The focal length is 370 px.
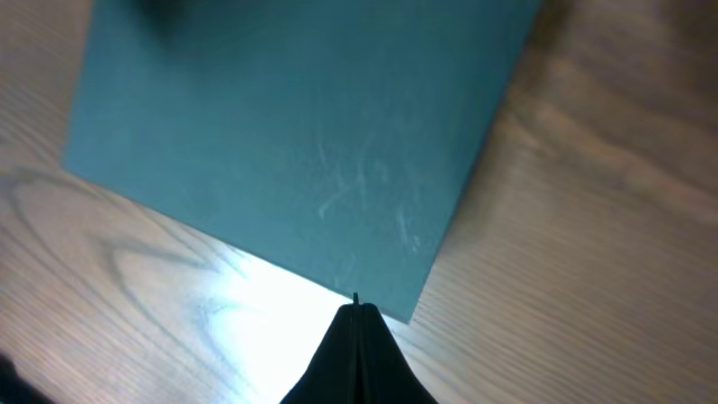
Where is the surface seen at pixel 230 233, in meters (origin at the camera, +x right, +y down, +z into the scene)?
(-0.062, 0.017, 0.180)

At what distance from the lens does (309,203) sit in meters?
0.169

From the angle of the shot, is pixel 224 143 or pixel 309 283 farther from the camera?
pixel 309 283

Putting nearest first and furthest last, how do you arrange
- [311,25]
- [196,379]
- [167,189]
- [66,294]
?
[311,25]
[167,189]
[196,379]
[66,294]

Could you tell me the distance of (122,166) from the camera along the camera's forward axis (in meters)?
0.187

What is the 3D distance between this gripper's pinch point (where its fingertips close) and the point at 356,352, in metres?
0.027

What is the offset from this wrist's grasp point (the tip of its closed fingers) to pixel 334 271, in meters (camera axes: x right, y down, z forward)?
(-0.010, -0.002, 0.075)

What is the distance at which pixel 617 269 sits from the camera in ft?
0.709

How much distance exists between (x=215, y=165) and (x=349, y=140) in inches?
2.67

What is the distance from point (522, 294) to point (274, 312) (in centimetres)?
17.2

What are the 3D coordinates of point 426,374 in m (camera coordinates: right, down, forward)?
(0.049, 0.119, 0.248)

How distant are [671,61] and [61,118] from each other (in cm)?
42.4

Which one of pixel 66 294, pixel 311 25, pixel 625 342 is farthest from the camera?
pixel 66 294

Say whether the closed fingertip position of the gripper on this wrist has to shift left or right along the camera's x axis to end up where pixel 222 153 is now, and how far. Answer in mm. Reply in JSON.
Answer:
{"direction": "left", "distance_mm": 64}

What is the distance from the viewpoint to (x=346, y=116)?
0.161m

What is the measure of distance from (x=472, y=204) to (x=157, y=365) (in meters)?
0.280

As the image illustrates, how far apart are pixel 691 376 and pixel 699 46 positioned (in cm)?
18.8

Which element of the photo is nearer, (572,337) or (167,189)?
(167,189)

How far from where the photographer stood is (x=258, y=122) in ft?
0.558

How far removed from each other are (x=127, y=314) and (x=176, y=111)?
210 mm

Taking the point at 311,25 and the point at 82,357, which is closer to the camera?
the point at 311,25

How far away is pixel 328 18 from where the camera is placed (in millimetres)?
157

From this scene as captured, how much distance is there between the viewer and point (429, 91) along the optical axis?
0.499ft

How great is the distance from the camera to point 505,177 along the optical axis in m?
0.225

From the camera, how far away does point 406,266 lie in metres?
0.162

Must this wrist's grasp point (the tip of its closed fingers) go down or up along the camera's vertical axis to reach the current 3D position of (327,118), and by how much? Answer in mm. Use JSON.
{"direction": "up", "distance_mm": 72}

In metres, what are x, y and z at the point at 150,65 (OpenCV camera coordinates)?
(-0.101, -0.066, 0.178)
